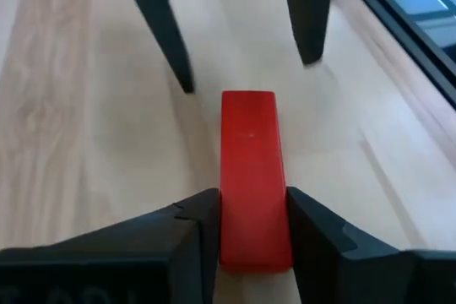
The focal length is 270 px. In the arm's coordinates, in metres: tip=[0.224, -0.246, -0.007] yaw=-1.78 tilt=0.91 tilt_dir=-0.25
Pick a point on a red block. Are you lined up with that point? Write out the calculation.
Red block: pixel (256, 237)
Spot straight below the gripper: (249, 202)
Error right in the picture ≈ 0.000 m
Error up in the picture ≈ -0.016 m
Picture right, in the arm's axes = (cos(yaw), sin(yaw)) = (cos(-1.78), sin(-1.78)) = (-0.208, -0.978)
Picture up, in the arm's axes = (-sin(yaw), cos(yaw)) = (0.978, -0.208)
Move = error right × picture right + error up × picture up = 0.000 × (-0.208, -0.978) + (-0.016) × (0.978, -0.208) = (-0.016, 0.003) m
Goal = tip + move = (0.224, -0.246) + (-0.016, 0.003) = (0.208, -0.243) m
Distance to move = √((-0.016)² + 0.003²) = 0.016 m
Lined up (within 0.02 m)? 0.016 < 0.02, so yes
